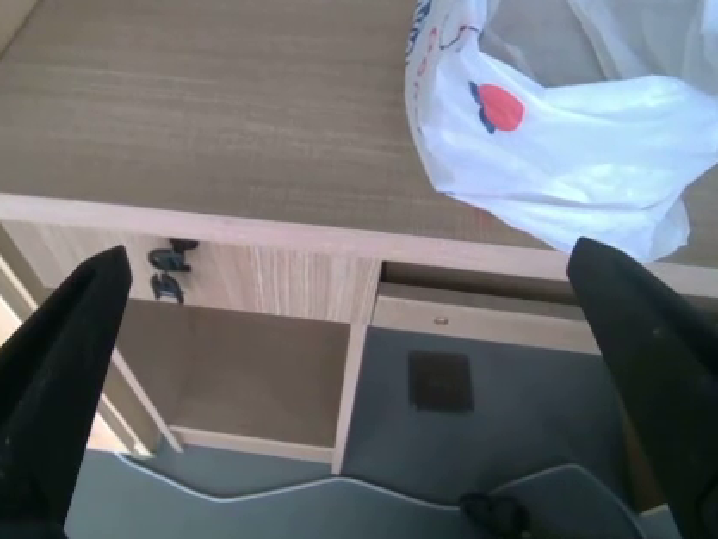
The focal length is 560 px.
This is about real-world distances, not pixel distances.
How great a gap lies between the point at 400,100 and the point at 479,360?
0.807 metres

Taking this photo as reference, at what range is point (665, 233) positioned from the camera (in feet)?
1.207

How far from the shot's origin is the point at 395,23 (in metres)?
0.516

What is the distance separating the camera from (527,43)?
1.642ft

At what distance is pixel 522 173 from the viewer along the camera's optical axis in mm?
319

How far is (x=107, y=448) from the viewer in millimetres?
896

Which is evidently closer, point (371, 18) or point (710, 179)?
point (710, 179)

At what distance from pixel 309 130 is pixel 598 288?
33.2cm

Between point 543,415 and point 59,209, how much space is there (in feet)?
3.167

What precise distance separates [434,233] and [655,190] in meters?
0.121

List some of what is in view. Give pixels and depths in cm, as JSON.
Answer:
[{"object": "black handle", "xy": [169, 264], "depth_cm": 41.6}, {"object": "bag", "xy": [588, 121], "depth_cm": 28.5}]

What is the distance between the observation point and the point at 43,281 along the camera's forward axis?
0.491 metres

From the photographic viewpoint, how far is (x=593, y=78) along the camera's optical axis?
1.562 feet

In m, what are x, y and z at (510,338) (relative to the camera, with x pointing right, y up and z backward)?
(0.126, -0.058, -0.506)

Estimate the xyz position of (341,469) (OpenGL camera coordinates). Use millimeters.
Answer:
(-30, -350, -1017)

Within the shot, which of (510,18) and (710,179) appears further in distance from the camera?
(510,18)

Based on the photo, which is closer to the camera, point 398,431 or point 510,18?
point 510,18

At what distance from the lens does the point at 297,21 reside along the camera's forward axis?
508 mm
